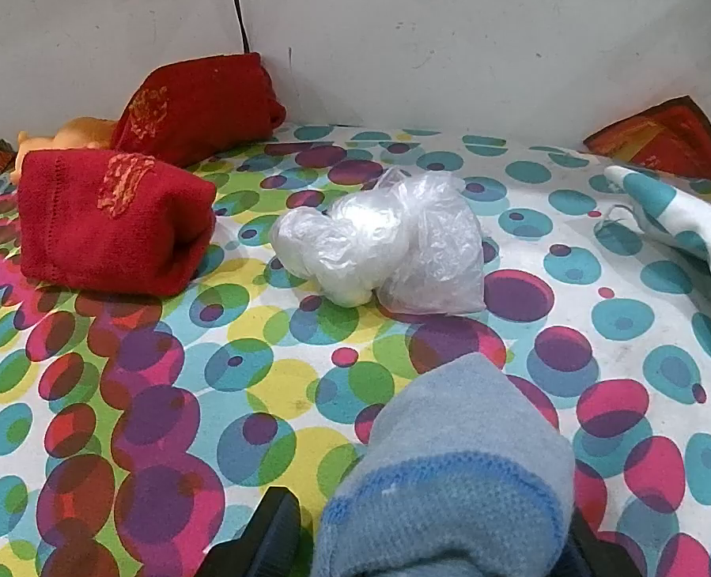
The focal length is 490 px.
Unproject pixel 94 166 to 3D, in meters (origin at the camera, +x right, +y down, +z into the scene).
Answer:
(-0.115, -0.058, 0.189)

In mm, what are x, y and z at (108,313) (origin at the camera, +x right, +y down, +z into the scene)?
(-108, 7, 194)

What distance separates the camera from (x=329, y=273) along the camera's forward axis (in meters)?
0.156

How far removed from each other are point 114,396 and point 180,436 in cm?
3.7

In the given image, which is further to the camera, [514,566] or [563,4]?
[563,4]

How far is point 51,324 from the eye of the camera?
19.6cm

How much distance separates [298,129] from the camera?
1.013 feet

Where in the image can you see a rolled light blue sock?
(448,520)

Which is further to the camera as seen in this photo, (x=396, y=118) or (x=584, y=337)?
(x=396, y=118)

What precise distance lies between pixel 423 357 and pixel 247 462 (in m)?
0.065

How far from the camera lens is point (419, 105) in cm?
28.4

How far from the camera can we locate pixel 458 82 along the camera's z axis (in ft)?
0.877

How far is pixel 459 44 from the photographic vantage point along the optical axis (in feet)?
0.825

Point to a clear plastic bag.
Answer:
(386, 244)

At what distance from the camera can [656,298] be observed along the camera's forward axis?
16.9cm

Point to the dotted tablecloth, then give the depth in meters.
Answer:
(21, 473), 0.138 meters

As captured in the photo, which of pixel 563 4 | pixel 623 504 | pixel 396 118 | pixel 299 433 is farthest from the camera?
pixel 396 118

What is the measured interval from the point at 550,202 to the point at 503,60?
95 mm

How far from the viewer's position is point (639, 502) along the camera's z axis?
0.358 ft

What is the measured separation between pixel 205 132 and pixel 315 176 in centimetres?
7.7
